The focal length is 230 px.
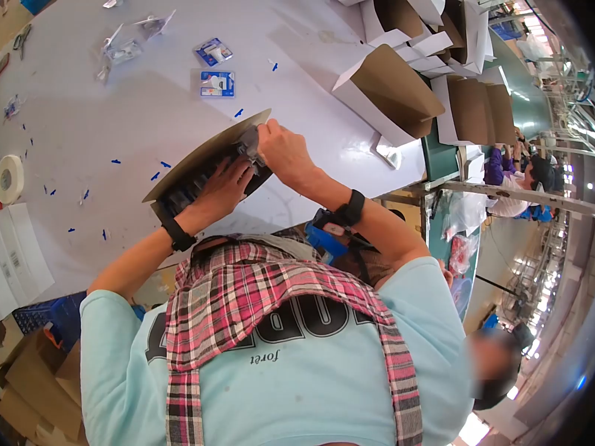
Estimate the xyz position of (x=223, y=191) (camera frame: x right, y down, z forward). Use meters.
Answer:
(-0.133, -0.057, 0.398)

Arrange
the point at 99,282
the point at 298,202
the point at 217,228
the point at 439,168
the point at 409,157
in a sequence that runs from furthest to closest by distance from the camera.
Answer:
1. the point at 439,168
2. the point at 409,157
3. the point at 298,202
4. the point at 217,228
5. the point at 99,282

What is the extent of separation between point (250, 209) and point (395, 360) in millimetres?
512

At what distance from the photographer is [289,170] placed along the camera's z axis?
13.54 inches

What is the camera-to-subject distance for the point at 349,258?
0.820 meters

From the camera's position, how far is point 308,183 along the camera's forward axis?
0.350 metres

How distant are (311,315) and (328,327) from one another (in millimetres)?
21

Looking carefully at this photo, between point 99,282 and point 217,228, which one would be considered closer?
point 99,282

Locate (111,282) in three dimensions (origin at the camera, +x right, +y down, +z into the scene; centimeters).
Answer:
(-28.3, 9.8, 25.8)

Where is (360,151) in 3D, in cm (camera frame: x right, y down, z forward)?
(20.1, -22.1, 67.9)

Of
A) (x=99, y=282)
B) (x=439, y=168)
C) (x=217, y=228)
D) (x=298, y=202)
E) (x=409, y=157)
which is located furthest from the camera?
(x=439, y=168)

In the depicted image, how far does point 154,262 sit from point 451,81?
3.715 feet

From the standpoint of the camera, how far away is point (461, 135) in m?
0.718

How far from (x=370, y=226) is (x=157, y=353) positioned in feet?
1.072

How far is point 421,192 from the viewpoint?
2.780 feet

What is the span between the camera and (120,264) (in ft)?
0.897

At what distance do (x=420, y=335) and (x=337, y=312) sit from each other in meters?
0.091

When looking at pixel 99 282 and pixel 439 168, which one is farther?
pixel 439 168

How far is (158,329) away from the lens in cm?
18.4

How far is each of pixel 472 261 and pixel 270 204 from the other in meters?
1.346

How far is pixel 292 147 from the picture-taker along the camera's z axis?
342 mm

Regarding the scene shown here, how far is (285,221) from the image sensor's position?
2.068 feet

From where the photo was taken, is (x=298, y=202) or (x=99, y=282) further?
(x=298, y=202)
